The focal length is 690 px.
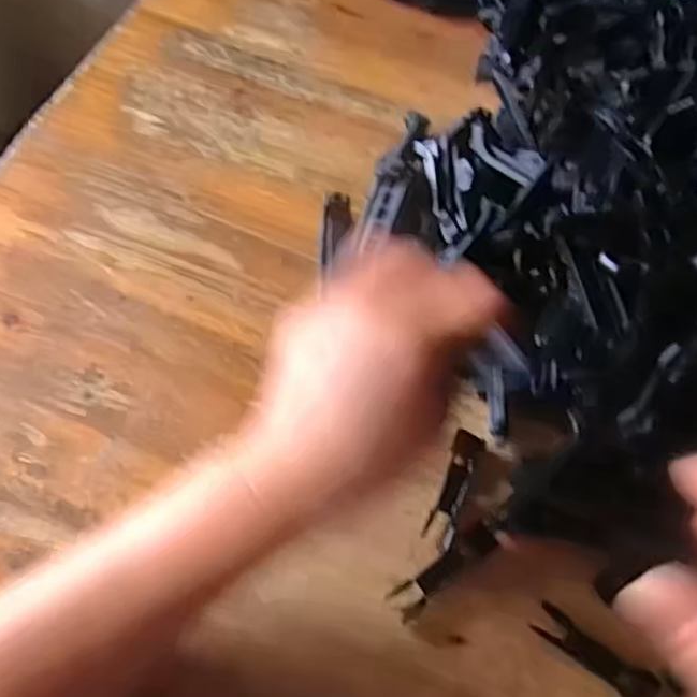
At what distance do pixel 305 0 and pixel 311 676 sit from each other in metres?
0.419

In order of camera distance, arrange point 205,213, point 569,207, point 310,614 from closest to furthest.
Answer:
point 310,614
point 569,207
point 205,213

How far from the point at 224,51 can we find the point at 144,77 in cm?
5.6

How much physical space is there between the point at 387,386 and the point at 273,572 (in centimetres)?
12.0

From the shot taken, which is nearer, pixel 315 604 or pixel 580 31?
pixel 315 604

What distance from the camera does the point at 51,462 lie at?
31.9cm

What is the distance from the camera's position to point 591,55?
40.0 cm

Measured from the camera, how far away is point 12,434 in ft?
1.057

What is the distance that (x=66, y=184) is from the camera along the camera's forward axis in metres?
0.386

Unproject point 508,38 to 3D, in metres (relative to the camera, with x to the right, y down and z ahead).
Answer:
(0.096, -0.187, 0.414)

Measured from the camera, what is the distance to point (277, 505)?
23.8cm

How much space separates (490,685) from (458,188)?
250 mm

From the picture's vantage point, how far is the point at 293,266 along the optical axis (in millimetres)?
370

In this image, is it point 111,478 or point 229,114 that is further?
point 229,114

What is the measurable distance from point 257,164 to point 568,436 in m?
0.232

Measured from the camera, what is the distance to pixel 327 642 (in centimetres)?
29.5

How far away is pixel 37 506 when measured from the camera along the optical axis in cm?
30.9

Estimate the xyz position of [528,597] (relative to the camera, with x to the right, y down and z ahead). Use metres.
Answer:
(0.080, 0.111, 0.312)

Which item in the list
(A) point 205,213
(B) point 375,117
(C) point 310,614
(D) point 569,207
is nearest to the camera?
(C) point 310,614

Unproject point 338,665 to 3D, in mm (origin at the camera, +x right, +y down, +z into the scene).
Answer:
(-4, 133, 292)

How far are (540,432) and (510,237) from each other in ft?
0.316

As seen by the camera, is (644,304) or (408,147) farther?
(408,147)

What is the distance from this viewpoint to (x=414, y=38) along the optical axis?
0.466 m
